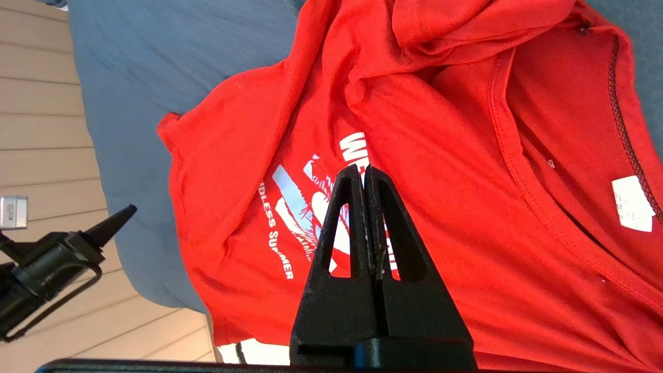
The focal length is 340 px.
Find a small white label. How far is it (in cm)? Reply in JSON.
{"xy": [634, 209], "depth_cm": 19.5}
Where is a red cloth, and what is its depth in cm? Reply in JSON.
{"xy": [477, 87], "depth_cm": 23.1}
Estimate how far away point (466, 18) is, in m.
0.20
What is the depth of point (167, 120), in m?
0.50
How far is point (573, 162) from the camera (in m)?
0.21
